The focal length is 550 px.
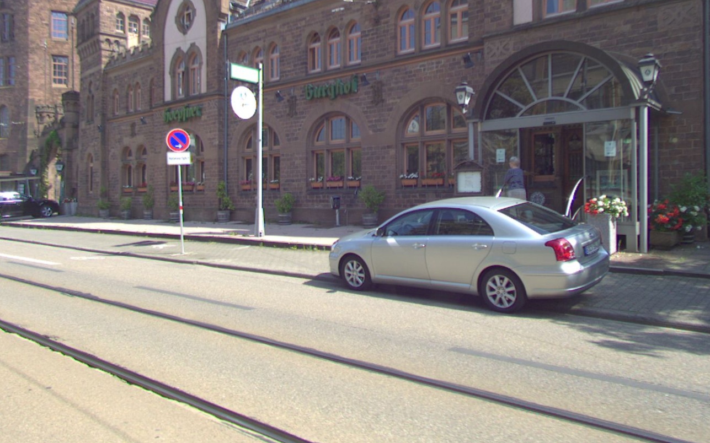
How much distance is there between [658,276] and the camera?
9.05 metres

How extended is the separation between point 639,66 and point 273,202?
12.4m

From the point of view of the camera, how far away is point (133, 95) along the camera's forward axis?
27.6 metres

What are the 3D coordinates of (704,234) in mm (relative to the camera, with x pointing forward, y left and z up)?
(11798, -7361, -259)

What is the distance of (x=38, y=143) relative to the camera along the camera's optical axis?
126 ft

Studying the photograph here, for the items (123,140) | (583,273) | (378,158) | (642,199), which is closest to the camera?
(583,273)

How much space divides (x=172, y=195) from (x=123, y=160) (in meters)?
6.74

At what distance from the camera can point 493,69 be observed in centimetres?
1238

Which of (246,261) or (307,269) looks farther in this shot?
(246,261)

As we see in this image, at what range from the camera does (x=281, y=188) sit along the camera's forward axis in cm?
2069

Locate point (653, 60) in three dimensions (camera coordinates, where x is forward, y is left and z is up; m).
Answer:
(10.24, -5.58, 2.92)

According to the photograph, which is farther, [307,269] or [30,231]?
[30,231]

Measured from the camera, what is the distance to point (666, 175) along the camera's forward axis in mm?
12247

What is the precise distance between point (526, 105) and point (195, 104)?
14.6 m

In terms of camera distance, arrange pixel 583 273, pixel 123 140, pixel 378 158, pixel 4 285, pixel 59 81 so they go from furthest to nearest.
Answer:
pixel 59 81 → pixel 123 140 → pixel 378 158 → pixel 4 285 → pixel 583 273

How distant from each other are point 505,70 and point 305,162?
922 cm

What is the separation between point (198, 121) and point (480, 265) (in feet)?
60.0

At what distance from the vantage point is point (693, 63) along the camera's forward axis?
11761mm

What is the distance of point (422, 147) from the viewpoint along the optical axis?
1687cm

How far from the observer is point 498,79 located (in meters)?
12.5

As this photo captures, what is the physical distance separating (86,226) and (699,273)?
81.7 feet

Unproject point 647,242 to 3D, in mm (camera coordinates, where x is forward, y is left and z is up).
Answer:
(10683, -5586, -375)

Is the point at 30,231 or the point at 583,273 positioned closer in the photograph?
the point at 583,273
